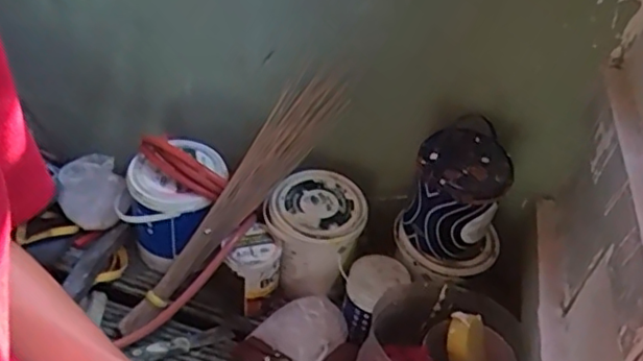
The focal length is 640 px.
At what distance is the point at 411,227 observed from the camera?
111.1 cm

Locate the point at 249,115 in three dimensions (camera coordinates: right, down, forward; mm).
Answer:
(-131, -119, 1166)

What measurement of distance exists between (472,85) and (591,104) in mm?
211

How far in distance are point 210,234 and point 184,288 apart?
0.546 ft

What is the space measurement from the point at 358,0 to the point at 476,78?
0.24 meters

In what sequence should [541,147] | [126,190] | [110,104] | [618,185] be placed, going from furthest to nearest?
[110,104], [126,190], [541,147], [618,185]

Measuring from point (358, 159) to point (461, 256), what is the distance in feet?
0.90

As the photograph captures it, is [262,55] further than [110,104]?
No

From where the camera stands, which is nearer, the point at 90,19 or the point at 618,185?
the point at 618,185

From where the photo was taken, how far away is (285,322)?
42.66 inches

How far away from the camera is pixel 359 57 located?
1.10m

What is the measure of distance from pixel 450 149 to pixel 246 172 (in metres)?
0.35

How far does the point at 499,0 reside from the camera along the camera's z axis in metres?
1.04

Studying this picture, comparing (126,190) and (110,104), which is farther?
(110,104)

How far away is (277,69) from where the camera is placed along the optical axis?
1.13 m

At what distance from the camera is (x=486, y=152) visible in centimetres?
103.5

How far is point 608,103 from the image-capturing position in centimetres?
92.4

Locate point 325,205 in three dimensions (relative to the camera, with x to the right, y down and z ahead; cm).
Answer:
(0.7, 4.4, 115.1)

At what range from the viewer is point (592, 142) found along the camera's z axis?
0.93m

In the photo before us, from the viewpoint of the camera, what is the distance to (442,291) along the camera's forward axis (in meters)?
1.04

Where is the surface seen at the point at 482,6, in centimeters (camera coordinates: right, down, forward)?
(26.9, -28.9, 106.3)

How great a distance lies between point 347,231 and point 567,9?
503 mm

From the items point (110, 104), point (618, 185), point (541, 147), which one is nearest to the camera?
point (618, 185)
